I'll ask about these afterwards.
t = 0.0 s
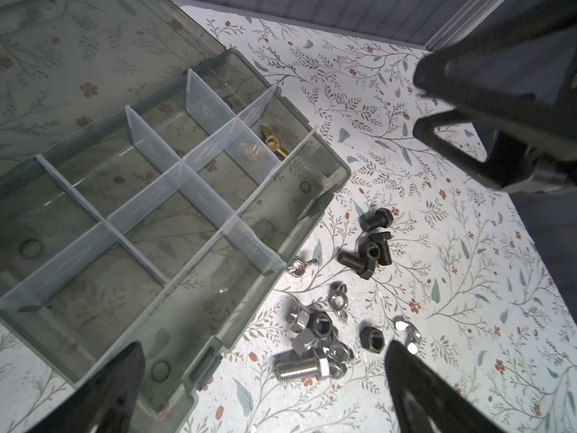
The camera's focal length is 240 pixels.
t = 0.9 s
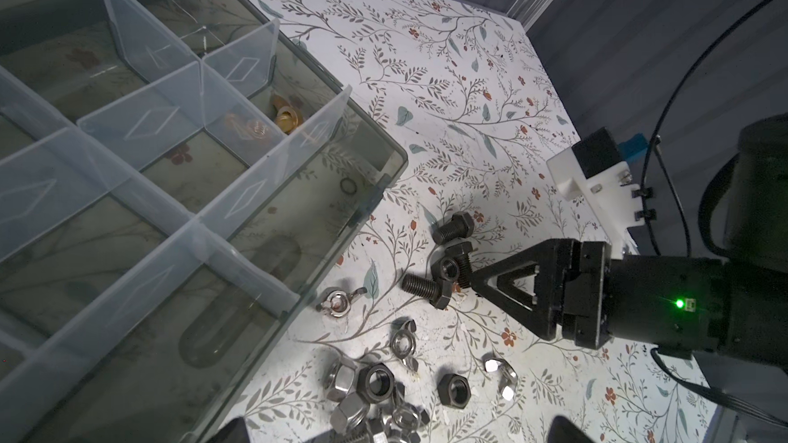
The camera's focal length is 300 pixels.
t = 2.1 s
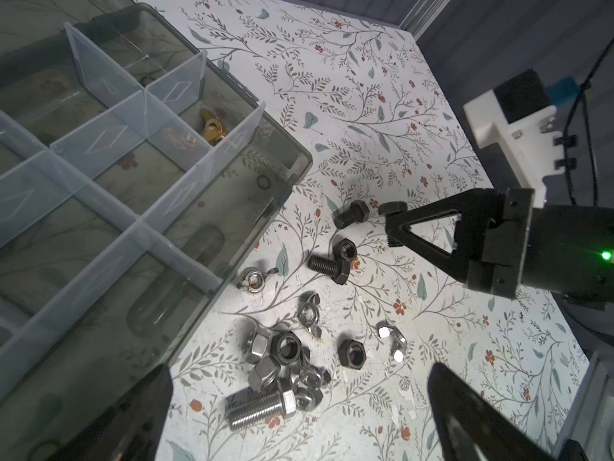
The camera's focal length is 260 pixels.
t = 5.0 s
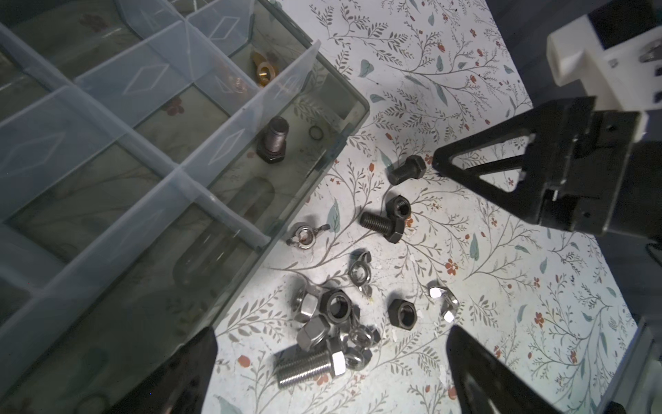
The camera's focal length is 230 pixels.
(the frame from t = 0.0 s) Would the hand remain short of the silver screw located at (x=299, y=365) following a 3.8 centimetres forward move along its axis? Yes
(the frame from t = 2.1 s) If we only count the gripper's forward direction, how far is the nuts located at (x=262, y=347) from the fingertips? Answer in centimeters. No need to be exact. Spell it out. Eight centimetres
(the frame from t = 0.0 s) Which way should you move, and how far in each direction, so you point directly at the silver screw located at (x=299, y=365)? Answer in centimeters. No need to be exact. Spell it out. Three centimetres to the right / thirteen centimetres down
